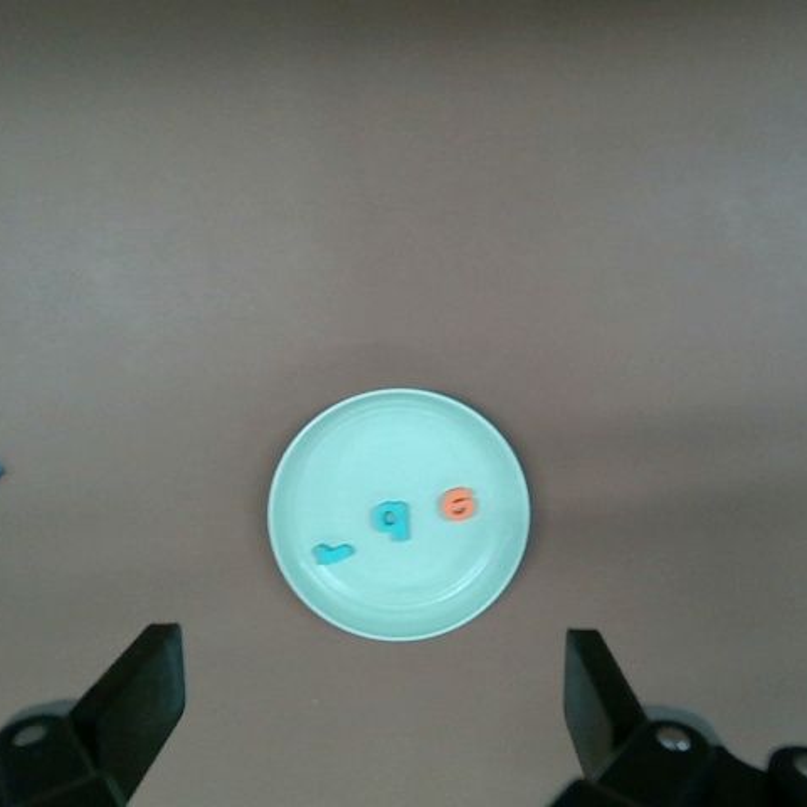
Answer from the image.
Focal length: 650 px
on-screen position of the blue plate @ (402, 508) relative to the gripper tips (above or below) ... above
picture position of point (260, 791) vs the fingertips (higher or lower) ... lower
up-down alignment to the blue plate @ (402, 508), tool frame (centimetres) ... down by 6.1
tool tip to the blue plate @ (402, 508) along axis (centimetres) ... 34.5
